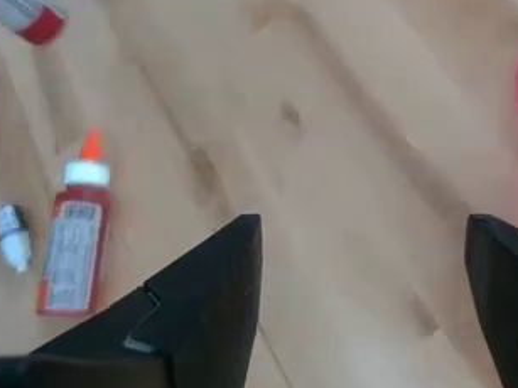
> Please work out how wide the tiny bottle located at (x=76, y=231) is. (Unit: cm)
3.3 cm.
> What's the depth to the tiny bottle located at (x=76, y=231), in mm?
334 mm.
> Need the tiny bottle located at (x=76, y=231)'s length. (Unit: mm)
116 mm.
